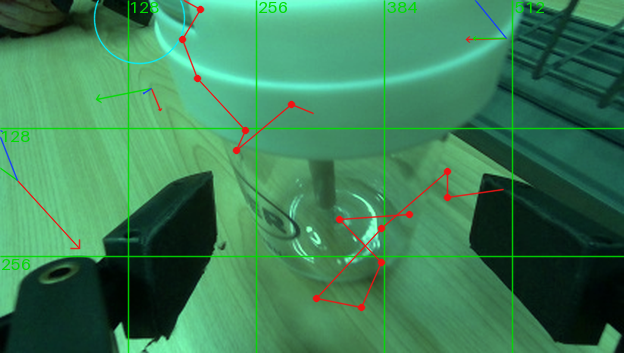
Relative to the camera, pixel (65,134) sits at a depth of 21cm.
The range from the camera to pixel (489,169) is 17cm.
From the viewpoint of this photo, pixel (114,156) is 19cm away.
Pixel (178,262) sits 7cm from the camera.
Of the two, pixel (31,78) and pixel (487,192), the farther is pixel (31,78).
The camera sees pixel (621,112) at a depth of 16cm.
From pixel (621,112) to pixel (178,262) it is 21cm.
